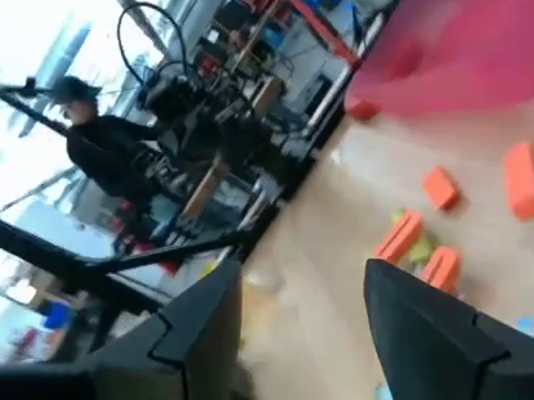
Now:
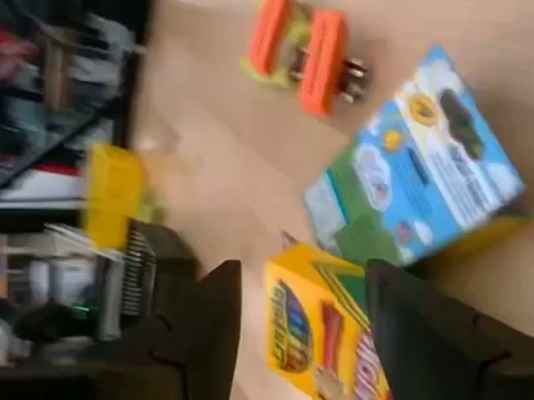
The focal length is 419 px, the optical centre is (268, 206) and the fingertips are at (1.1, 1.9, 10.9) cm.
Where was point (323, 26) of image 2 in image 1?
[441, 259]
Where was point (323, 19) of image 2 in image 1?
[442, 254]
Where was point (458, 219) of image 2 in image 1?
out of view
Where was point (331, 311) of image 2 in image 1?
out of view
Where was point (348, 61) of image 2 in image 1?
[453, 292]
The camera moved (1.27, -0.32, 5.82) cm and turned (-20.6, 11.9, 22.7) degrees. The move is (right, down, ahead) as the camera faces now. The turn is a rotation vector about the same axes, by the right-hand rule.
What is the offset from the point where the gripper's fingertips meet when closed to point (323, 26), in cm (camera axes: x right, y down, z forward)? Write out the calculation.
Same point in image 1: (441, 259)
Lens distortion: small
Corrected for the turn = (441, 259) rotated by (20.6, -11.9, -22.7) degrees = (330, 57)
Parallax in y = 57 - 26 = 31 px
Pixels from centre = 57 - 206 = -149 px
Depth = (focal length * move down - pixels from centre * move ahead) / parallax = (419 * (-0.32) - (-149) * 5.82) / 31 = (-134.08 - (-867.18)) / 31 = 733.1 / 31 = 23.6 cm
Right of the camera = (x - centre x) * depth / focal length = (323 - 268) * 23.6 / 419 = 3.1 cm
Down from the camera = (y - centre y) * depth / focal length = (26 - 206) * 23.6 / 419 = -10.1 cm
Offset = (right, down, depth) - fingertips = (3.1, -10.1, 23.6) - (1.1, 1.9, 10.9) = (2.0, -12.0, 12.7) cm
Between the fingers? no
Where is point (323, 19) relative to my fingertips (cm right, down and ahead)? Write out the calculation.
Same point in image 1: (442, 254)
Lens distortion: small
Corrected for the turn = (442, 254) rotated by (20.6, -11.9, -22.7) degrees = (329, 52)
Parallax in y = 52 - 19 = 33 px
Pixels from centre = 52 - 206 = -154 px
Depth = (focal length * move down - pixels from centre * move ahead) / parallax = (419 * (-0.32) - (-154) * 5.82) / 33 = (-134.08 - (-896.28)) / 33 = 762.2 / 33 = 23.1 cm
Right of the camera = (x - centre x) * depth / focal length = (323 - 268) * 23.1 / 419 = 3.0 cm
Down from the camera = (y - centre y) * depth / focal length = (19 - 206) * 23.1 / 419 = -10.3 cm
Offset = (right, down, depth) - fingertips = (3.0, -10.3, 23.1) - (1.1, 1.9, 10.9) = (1.9, -12.2, 12.2) cm
Between the fingers? no
